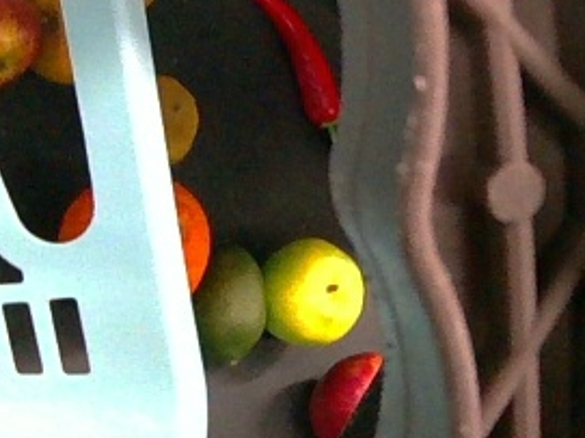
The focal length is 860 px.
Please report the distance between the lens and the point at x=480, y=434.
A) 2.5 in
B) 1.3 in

A) 2.5 in

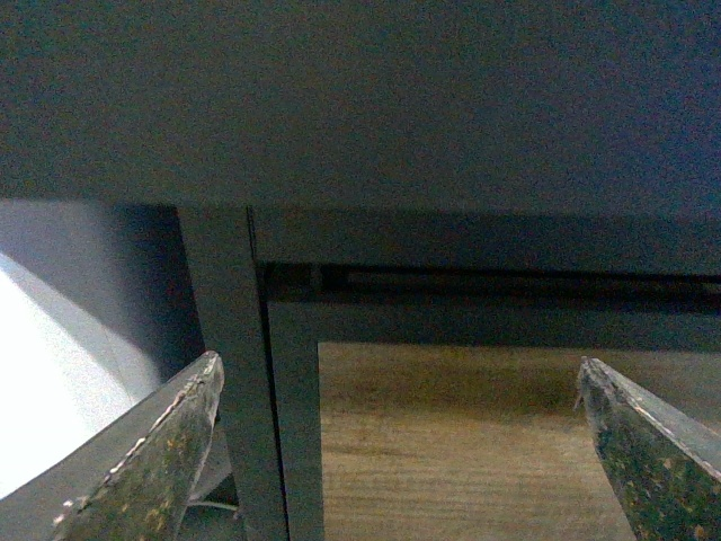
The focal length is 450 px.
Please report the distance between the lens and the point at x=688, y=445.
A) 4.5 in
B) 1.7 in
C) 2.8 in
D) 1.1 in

C) 2.8 in

